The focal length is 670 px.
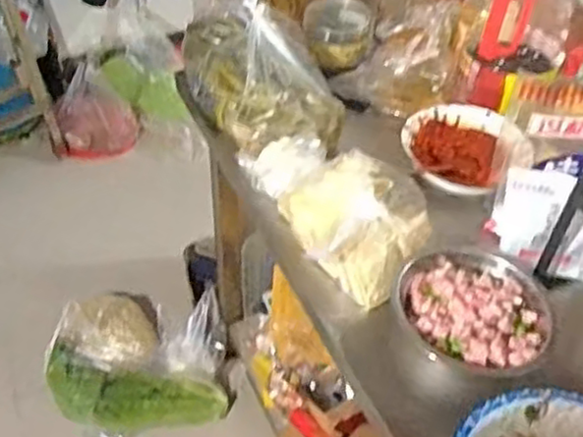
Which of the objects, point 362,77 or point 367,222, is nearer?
point 367,222

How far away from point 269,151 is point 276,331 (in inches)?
22.40

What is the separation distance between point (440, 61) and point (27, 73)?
53.36 inches

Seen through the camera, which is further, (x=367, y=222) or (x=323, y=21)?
(x=323, y=21)

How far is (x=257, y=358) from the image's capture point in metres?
1.426

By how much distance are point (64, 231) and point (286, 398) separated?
3.158 feet

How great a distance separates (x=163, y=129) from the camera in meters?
2.104

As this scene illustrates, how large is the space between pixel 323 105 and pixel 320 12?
0.791ft

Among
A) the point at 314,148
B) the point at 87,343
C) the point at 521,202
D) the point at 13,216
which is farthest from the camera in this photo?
the point at 13,216

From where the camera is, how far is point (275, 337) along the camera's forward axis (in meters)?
1.372

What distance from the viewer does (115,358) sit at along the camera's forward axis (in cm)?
150.3

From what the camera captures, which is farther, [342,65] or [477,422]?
[342,65]

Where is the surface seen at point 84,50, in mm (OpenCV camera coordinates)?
(-677, -549, 2062)

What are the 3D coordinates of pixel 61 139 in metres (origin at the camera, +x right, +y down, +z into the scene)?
(-0.736, -0.248, 2.038)

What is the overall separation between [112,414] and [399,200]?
878mm

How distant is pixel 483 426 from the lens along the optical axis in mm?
626

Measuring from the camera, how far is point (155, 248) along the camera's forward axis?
218.5 cm

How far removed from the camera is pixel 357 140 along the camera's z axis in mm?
1045

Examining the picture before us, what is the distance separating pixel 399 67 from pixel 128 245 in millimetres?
1386

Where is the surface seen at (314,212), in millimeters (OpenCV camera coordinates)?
(23, -9, 782)

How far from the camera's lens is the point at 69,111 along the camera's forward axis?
2053 millimetres

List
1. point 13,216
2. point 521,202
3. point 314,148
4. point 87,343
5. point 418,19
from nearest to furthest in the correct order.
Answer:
point 521,202, point 314,148, point 418,19, point 87,343, point 13,216

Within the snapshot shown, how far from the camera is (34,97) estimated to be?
1.872m
